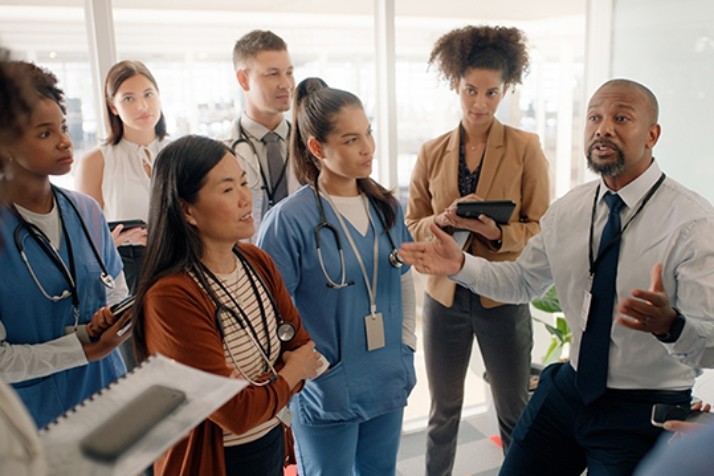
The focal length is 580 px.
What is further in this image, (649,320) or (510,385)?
(510,385)

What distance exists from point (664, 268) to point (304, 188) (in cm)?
120

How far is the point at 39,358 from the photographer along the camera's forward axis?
1.63 m

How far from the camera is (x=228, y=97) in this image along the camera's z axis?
10.5 ft

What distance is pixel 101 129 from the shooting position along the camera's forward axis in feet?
9.56

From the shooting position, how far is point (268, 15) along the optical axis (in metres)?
3.19

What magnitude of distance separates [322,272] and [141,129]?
1275mm

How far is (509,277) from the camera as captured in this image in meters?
2.18

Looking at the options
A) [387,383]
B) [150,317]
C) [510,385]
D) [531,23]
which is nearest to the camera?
[150,317]

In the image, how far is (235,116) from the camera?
10.6 ft

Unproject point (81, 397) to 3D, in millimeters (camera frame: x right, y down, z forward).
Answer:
(-873, 504, 1835)

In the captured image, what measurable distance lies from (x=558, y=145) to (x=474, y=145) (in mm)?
1648

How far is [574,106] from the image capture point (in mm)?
4077

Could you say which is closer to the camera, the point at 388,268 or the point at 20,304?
the point at 20,304

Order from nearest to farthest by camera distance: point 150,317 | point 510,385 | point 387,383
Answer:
point 150,317, point 387,383, point 510,385

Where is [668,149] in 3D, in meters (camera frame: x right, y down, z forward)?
(1.96, -0.56, 3.64)

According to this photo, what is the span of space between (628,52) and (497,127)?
5.71ft

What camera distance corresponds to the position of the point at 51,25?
2777 millimetres

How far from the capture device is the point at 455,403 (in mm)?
2658

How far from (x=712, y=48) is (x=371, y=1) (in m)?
1.99

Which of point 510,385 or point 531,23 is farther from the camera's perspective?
point 531,23

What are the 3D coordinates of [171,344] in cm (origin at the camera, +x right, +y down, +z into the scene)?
(-46, 26, 143)

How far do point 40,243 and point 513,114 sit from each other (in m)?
3.04
